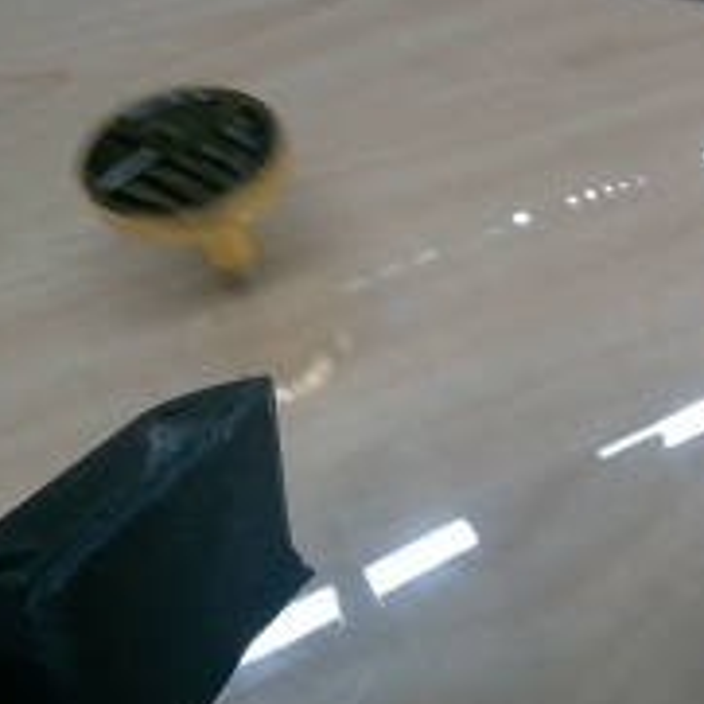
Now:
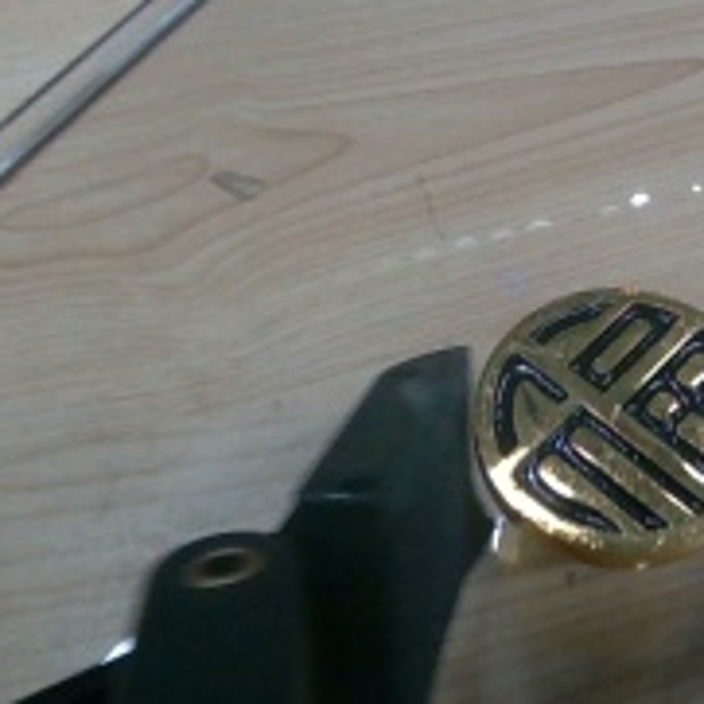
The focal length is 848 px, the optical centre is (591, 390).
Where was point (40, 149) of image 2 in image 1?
out of view
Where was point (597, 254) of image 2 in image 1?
hidden
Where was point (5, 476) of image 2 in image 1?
out of view
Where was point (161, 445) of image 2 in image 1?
out of view
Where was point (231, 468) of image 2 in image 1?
out of view
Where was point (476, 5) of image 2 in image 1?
out of view
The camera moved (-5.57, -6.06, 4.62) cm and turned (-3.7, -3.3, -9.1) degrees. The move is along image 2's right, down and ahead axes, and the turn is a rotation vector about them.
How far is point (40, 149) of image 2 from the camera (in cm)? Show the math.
Match in image 1: out of view, so can't triangulate
Estimated depth ~ 15.2 cm
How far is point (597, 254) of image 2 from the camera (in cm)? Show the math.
Match in image 1: hidden, so can't triangulate
Estimated depth ~ 14.6 cm
